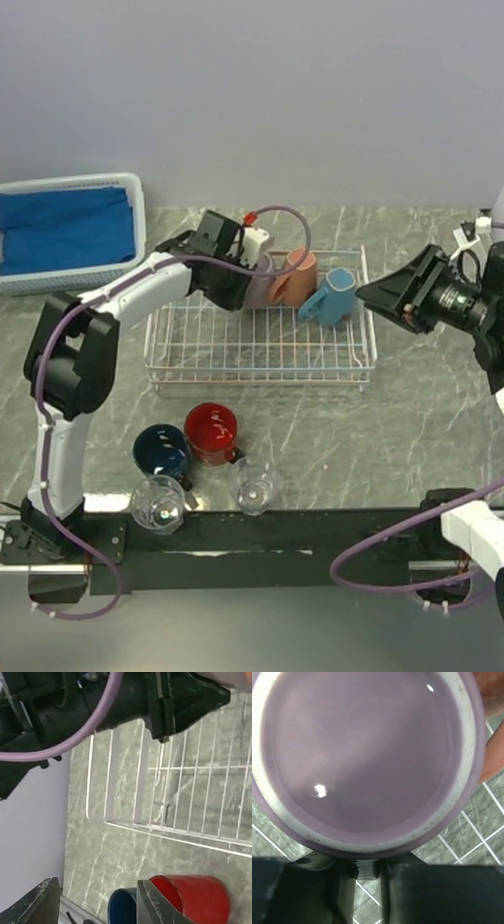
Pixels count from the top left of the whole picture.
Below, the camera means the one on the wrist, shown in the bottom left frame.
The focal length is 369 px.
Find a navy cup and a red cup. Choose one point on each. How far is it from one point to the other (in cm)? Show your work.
Navy cup: at (124, 916), depth ≈ 57.4 cm
Red cup: at (197, 898), depth ≈ 44.9 cm
Offset across the image ≈ 9.7 cm
Depth offset = 57.4 − 44.9 = 12.5 cm
Total distance = √(offset across the image² + depth offset²) = √(9.7² + 12.5²) = 15.8 cm
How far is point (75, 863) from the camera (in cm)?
86.8
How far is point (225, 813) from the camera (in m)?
0.488
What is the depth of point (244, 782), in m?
0.463
